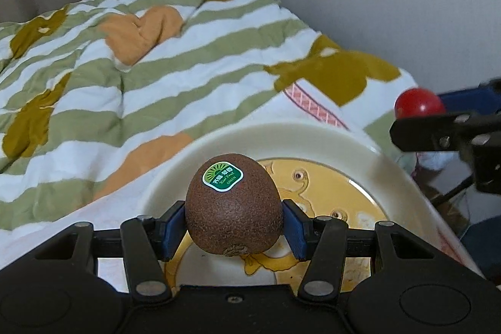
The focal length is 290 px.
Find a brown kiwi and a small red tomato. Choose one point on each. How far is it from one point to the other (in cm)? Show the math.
Brown kiwi: at (239, 219), depth ~ 12.8 cm
Small red tomato: at (413, 102), depth ~ 13.1 cm
Gap across the image ~ 11.1 cm
Depth gap = 13.1 - 12.8 = 0.3 cm
Total distance = sqrt(gap across the image**2 + depth gap**2) = sqrt(11.1**2 + 0.3**2) = 11.1 cm
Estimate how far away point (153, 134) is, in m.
0.47
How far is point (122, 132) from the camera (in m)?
0.49
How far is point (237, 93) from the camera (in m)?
0.47
